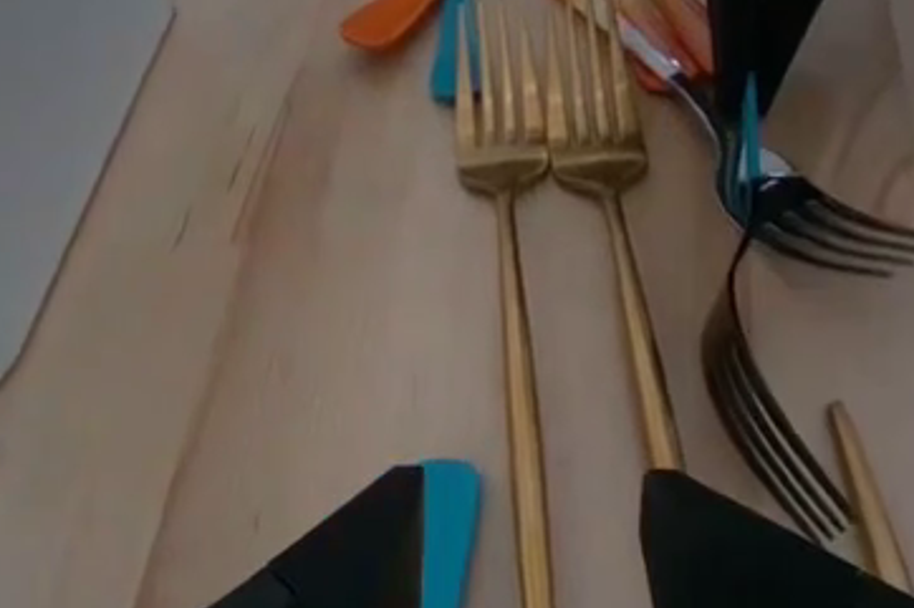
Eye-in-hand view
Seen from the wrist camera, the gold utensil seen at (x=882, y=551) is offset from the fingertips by 77 millimeters to the right.
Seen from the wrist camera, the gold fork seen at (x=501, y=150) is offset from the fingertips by 2 millimeters to the left.
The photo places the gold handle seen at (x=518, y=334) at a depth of 207 millimeters.
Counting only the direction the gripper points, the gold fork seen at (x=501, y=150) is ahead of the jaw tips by 147 millimeters.
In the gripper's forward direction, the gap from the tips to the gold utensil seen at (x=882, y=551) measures 53 millimeters.
